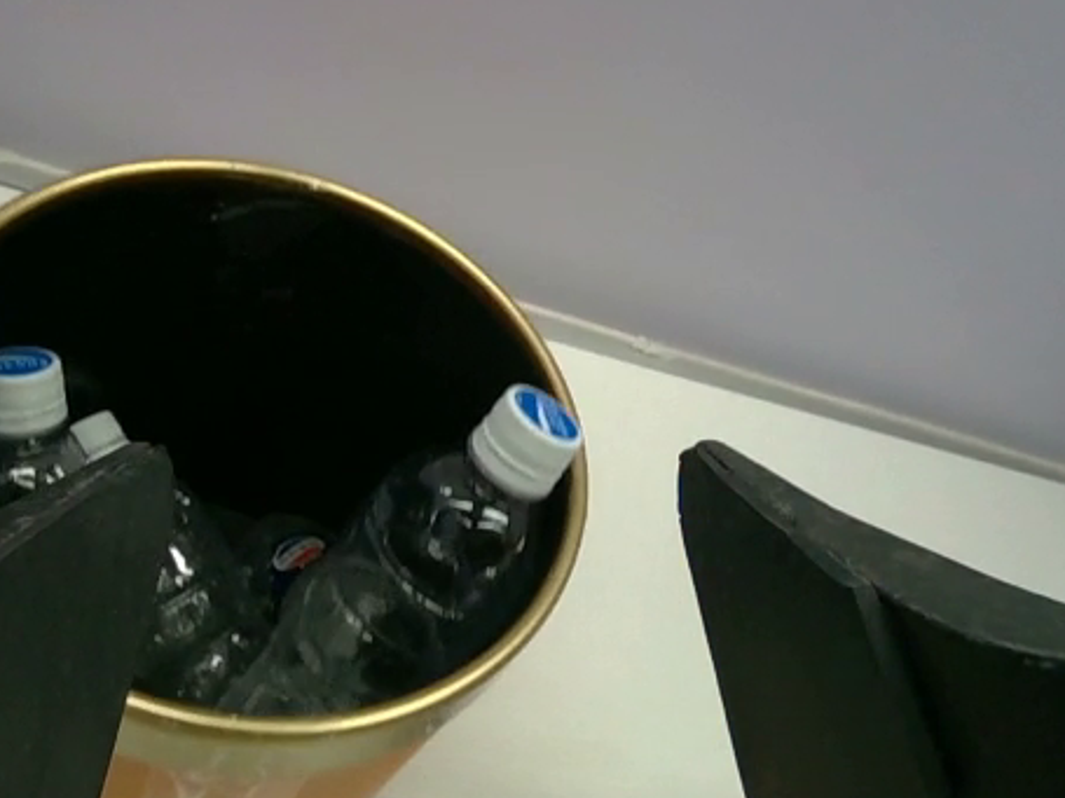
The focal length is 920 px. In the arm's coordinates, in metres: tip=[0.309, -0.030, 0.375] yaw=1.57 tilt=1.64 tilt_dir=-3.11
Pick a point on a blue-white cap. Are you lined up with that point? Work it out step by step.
Blue-white cap: at (527, 441)
Where the gripper would land, going straight down: (276, 715)
Gap right in the image ≈ 0.061 m
Gap up in the image ≈ 0.084 m
Image right, in the arm's axes = (cos(yaw), sin(yaw)) = (cos(1.57), sin(1.57)) = (0.001, 1.000)
Image up, in the arm's axes = (-sin(yaw), cos(yaw)) = (-1.000, 0.001)
Move = gap right × image right + gap up × image up = 0.061 × (0.001, 1.000) + 0.084 × (-1.000, 0.001) = (-0.084, 0.061) m
Target = tip + move = (0.309, -0.030) + (-0.084, 0.061) = (0.225, 0.031) m
Distance to move = √((-0.084)² + 0.061²) = 0.104 m
Lined up (within 0.02 m)? 0.104 ≥ 0.02, so no
